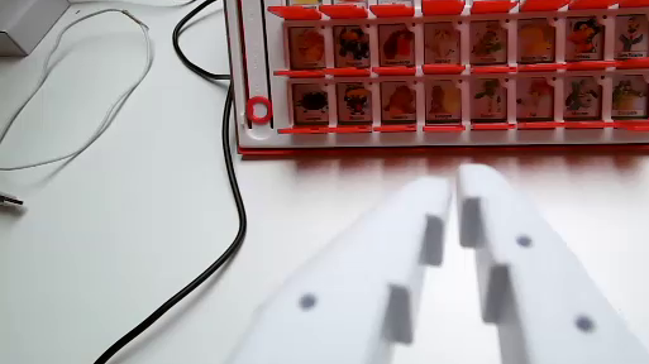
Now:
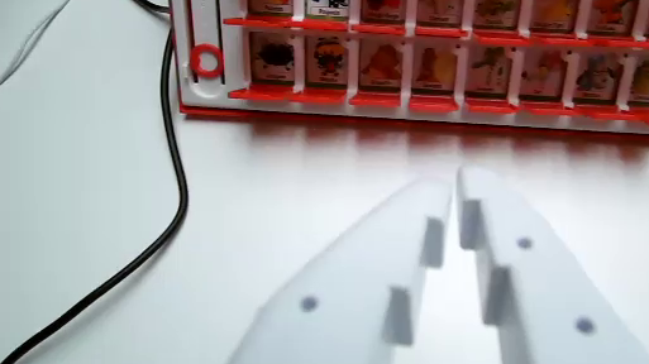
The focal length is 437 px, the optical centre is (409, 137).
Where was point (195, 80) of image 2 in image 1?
[249, 126]
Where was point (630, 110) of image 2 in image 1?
[614, 122]
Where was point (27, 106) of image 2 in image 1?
[112, 160]
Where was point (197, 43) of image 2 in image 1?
[251, 96]
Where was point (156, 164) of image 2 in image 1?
[218, 197]
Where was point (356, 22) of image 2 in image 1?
[376, 67]
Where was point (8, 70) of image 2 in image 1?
[96, 133]
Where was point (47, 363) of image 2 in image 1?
[131, 362]
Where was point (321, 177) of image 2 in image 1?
[354, 198]
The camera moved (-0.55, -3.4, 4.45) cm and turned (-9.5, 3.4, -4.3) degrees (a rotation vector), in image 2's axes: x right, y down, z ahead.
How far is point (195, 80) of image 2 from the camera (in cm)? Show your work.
Match in image 1: (249, 126)
Lens distortion: small
Without the rotation = (249, 126) rotated by (9.5, -3.4, 4.3) degrees = (219, 38)
Parallax in y = 38 - 80 = -42 px
Pixels from centre = 38 - 137 = -99 px
Depth = (focal length * move down - pixels from centre * move ahead) / parallax = (437 * (-3.4) - (-99) * 4.45) / (-42) = (-1485.8 - (-440.55)) / (-42) = -1045.25 / (-42) = 24.9 cm
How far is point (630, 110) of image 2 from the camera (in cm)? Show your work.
Match in image 1: (614, 122)
Lens distortion: small
Without the rotation = (614, 122) rotated by (9.5, -3.4, 4.3) degrees = (589, 64)
Parallax in y = 64 - 110 = -46 px
Pixels from centre = 64 - 137 = -73 px
Depth = (focal length * move down - pixels from centre * move ahead) / parallax = (437 * (-3.4) - (-73) * 4.45) / (-46) = (-1485.8 - (-324.85)) / (-46) = -1160.95 / (-46) = 25.2 cm
